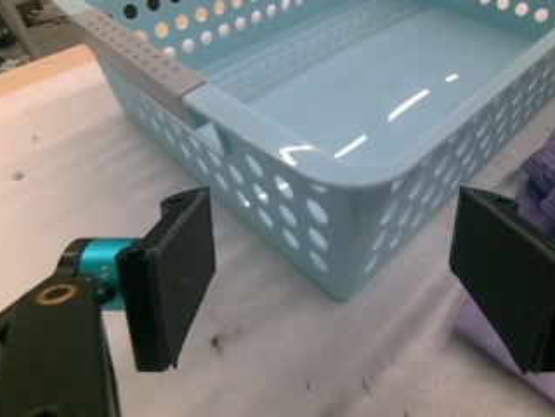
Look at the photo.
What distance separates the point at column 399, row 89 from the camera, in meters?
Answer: Close to 0.253 m.
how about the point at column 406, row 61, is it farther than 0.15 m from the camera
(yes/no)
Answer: yes
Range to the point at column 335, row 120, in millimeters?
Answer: Estimated at 233 mm.
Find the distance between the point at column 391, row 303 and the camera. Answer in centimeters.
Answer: It's roughly 15.4 cm from the lens.
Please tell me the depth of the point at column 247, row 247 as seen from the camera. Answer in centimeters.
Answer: Roughly 17.7 cm.
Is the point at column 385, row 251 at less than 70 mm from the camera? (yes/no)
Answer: no
